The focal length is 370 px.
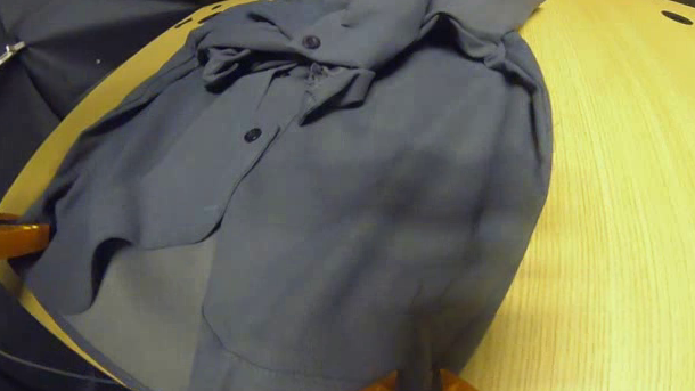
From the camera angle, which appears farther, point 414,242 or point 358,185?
point 358,185

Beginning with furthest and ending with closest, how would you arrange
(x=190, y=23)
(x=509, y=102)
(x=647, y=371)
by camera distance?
(x=190, y=23) > (x=509, y=102) > (x=647, y=371)

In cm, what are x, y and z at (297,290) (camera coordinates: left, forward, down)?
(2.6, 17.9, 5.3)

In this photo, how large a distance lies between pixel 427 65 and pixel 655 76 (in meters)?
0.23

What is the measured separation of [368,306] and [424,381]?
4.9cm

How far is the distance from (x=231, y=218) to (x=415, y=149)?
12.9 centimetres

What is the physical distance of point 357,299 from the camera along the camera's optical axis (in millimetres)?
170

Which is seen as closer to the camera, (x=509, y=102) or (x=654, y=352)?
(x=654, y=352)

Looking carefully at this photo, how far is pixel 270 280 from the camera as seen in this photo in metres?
0.19

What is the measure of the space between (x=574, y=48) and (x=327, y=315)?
1.188 feet

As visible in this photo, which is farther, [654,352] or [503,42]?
[503,42]

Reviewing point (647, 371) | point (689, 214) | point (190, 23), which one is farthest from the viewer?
point (190, 23)

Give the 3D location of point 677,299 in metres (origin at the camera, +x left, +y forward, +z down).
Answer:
(-0.162, 0.120, 0.057)

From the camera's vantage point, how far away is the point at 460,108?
0.832 ft

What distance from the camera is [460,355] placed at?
0.454 feet

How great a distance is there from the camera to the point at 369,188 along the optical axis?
0.22 meters

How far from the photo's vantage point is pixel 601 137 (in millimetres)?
207

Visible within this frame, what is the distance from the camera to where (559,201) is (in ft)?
0.60

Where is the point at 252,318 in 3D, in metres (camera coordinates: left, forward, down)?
(0.051, 0.175, 0.070)

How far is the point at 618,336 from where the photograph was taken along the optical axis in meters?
0.12

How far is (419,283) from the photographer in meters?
0.17

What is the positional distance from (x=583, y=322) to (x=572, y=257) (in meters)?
0.04

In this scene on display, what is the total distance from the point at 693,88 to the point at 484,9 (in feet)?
0.75
